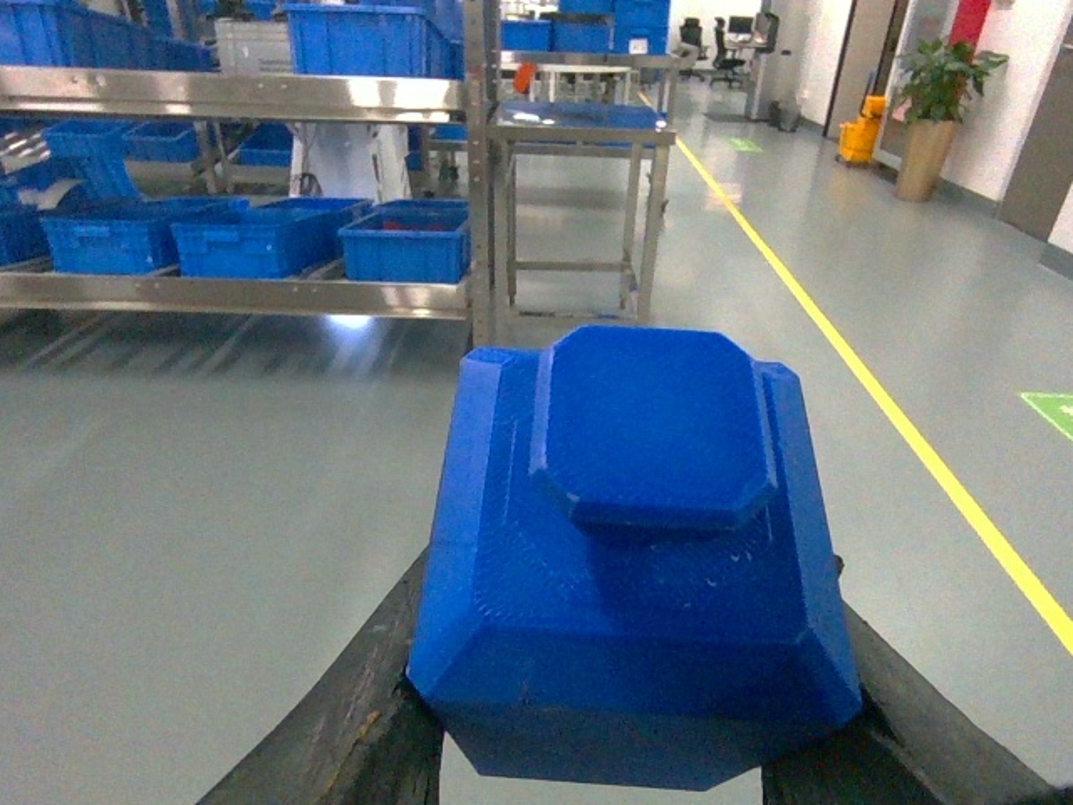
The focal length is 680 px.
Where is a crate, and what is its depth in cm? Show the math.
Location: (411, 242)
Endpoints: (342, 242), (468, 242)
Span in pixels = 468 − 342 = 126 px
True span ≈ 35.9 cm
Depth = focal length × true span / span in pixels = 680 × 35.9 / 126 = 193.7 cm
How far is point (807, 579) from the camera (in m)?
0.067
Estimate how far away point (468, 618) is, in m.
0.063
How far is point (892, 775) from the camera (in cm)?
6.0
